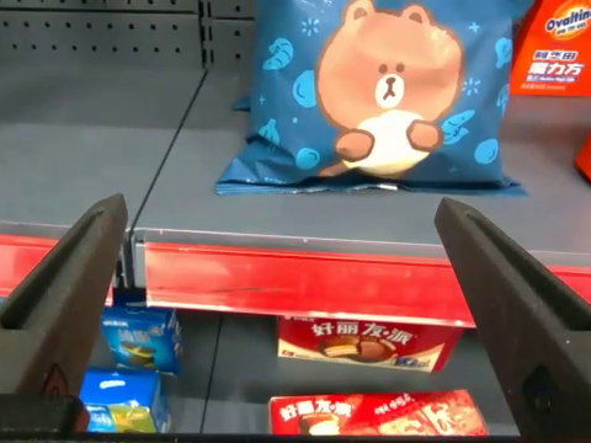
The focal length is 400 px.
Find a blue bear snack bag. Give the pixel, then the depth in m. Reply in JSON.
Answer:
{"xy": [381, 99], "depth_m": 0.258}

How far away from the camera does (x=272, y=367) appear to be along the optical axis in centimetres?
62.3

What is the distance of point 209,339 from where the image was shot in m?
0.645

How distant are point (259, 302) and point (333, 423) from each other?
0.287 m

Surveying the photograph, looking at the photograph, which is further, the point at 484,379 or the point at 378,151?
the point at 484,379

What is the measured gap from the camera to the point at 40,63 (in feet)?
1.470

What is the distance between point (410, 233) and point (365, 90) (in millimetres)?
93

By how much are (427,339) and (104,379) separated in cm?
44.2

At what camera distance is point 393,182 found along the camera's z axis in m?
0.287

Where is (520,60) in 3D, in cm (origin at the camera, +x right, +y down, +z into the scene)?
(22.3, -16.1, 42.3)

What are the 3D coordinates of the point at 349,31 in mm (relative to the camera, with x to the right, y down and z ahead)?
(32, -114, 244)

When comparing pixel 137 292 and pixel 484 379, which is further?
pixel 484 379

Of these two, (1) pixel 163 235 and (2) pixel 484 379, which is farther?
(2) pixel 484 379

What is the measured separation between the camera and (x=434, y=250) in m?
0.246

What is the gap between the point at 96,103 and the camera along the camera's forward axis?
14.65 inches

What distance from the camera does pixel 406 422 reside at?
1.539ft

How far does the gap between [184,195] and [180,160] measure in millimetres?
47

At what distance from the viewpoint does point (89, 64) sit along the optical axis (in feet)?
1.484
